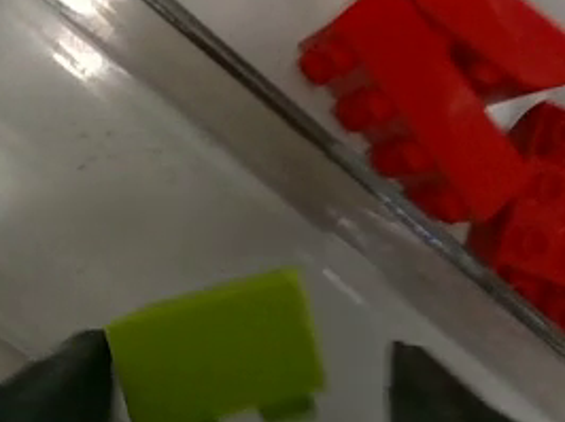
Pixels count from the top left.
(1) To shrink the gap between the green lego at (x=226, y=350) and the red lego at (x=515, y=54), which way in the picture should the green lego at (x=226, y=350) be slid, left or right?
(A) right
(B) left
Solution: A
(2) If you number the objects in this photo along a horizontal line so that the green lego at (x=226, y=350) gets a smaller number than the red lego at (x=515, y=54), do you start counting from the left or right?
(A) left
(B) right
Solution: A
